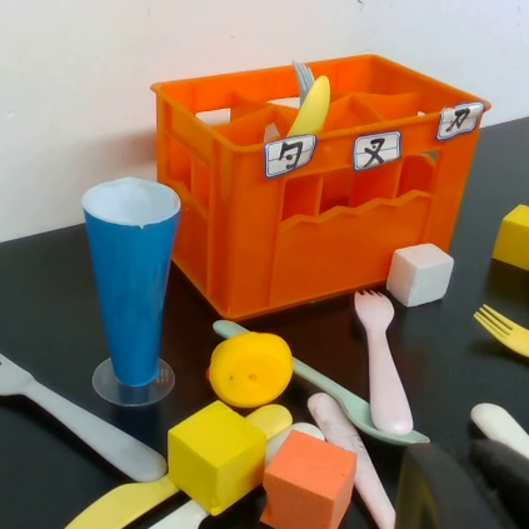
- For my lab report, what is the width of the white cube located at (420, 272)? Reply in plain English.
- 4.2 centimetres or so.
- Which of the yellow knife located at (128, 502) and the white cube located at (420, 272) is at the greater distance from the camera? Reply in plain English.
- The white cube, by depth.
